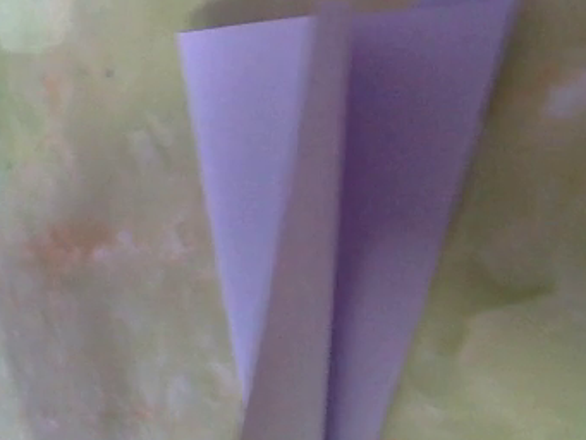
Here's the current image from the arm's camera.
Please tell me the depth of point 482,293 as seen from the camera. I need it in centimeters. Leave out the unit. 11.6
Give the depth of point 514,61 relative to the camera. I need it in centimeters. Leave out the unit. 9.9
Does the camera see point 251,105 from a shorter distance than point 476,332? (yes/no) no
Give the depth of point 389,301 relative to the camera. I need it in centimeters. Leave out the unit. 12.9
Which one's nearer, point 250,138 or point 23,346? point 250,138
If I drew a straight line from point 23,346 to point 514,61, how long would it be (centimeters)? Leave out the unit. 30.8
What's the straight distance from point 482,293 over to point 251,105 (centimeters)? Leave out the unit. 6.2
